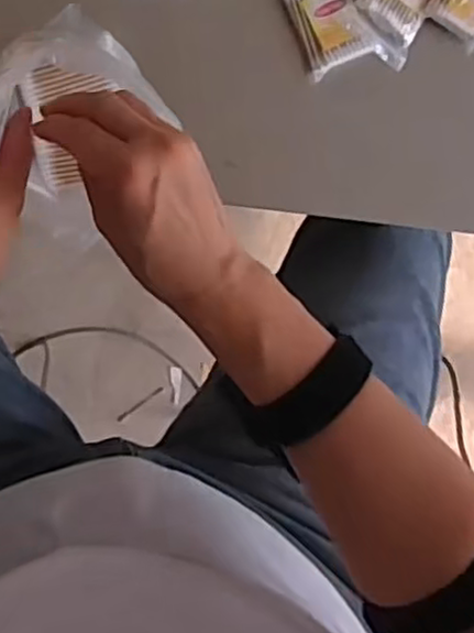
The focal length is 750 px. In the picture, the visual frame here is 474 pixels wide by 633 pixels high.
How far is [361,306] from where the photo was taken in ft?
1.933

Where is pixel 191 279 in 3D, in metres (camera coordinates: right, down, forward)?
(-0.022, -0.019, 0.361)

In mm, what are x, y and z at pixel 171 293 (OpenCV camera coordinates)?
(-32, -13, 369)

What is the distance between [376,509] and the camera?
0.363m

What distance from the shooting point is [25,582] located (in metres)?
0.358

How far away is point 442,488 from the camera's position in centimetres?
36.0

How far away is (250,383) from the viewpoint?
1.224 feet

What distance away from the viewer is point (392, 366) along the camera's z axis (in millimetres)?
587

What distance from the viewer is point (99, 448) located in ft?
1.768

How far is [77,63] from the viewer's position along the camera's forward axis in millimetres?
468

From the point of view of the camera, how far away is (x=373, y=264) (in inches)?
23.96

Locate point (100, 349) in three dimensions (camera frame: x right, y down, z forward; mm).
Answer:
(-179, 37, 999)

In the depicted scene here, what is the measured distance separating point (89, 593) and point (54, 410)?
236mm
